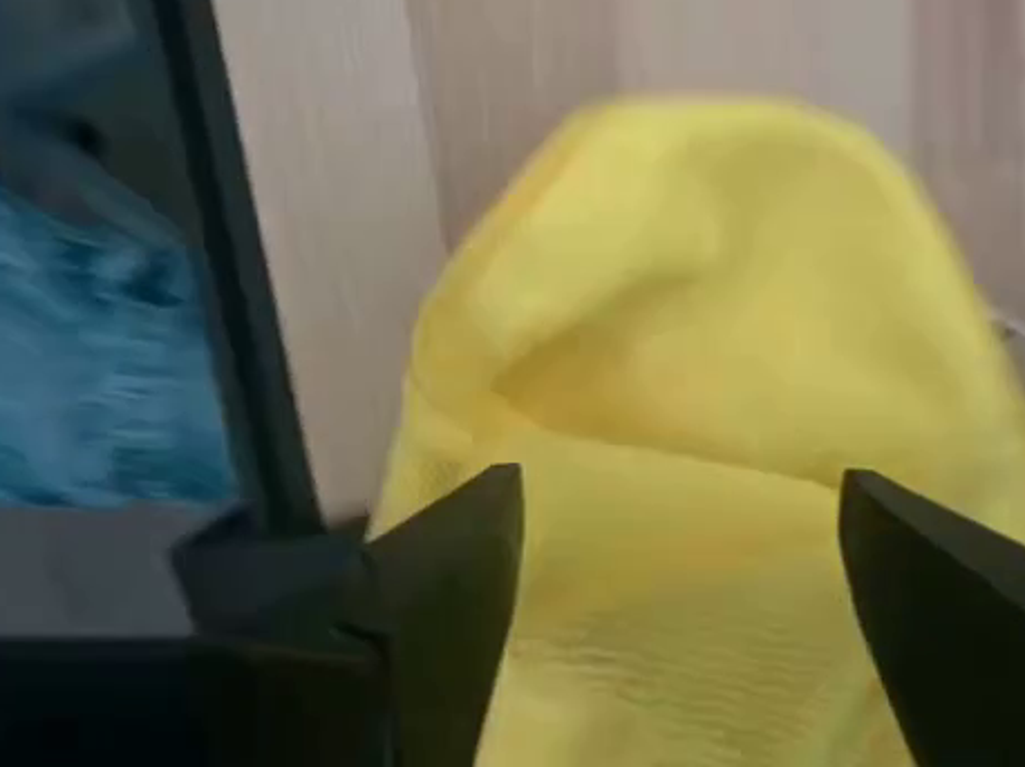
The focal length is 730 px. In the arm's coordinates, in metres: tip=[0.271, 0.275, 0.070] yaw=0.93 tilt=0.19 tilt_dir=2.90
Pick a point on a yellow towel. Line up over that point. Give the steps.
Yellow towel: at (708, 341)
Going straight down, the gripper lands at: (687, 400)
Error right in the picture ≈ 0.004 m
Error up in the picture ≈ 0.013 m
Picture right, in the arm's axes = (cos(yaw), sin(yaw)) = (cos(0.93), sin(0.93)) = (0.598, 0.802)
Picture up, in the arm's axes = (-sin(yaw), cos(yaw)) = (-0.802, 0.598)
Move = error right × picture right + error up × picture up = 0.004 × (0.598, 0.802) + 0.013 × (-0.802, 0.598) = (-0.008, 0.011) m
New position = tip + move = (0.271, 0.275) + (-0.008, 0.011) = (0.263, 0.286) m
Distance to move = √((-0.008)² + 0.011²) = 0.014 m
Lined up before moving (within 0.02 m)? 0.014 < 0.02, so yes
